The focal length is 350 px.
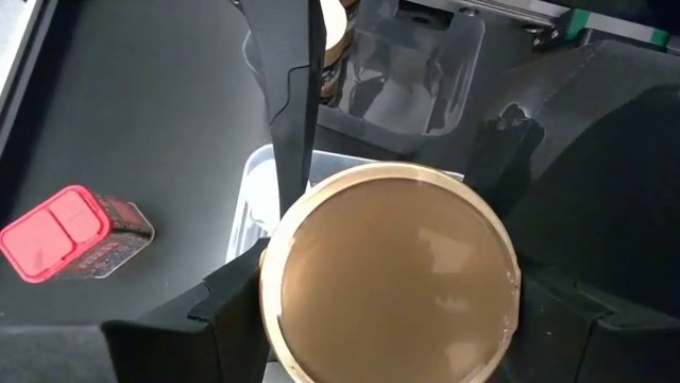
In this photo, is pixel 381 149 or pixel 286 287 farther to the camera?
pixel 381 149

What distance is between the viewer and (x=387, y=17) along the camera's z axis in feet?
1.254

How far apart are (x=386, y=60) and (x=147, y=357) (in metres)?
0.403

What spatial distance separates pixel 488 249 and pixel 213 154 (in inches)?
12.76

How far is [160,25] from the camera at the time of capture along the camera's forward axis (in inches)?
14.72

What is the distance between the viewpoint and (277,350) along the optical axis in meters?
0.079

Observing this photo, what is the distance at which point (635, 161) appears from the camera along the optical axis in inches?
16.20

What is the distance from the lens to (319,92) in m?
0.112

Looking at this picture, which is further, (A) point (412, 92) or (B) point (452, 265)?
(A) point (412, 92)

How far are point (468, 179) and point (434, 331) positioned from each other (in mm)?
68

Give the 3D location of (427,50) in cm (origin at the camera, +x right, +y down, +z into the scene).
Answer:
(9.5, -16.3, 38.7)

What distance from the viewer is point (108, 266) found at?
0.987 ft

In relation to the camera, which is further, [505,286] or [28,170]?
[28,170]

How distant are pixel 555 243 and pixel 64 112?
21.05 inches

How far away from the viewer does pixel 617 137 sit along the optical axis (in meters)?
0.415

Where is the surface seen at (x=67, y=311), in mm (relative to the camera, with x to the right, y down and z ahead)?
(-249, 105, 307)

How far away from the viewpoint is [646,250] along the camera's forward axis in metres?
0.388

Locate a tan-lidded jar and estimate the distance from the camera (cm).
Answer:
(390, 279), 8.0 cm
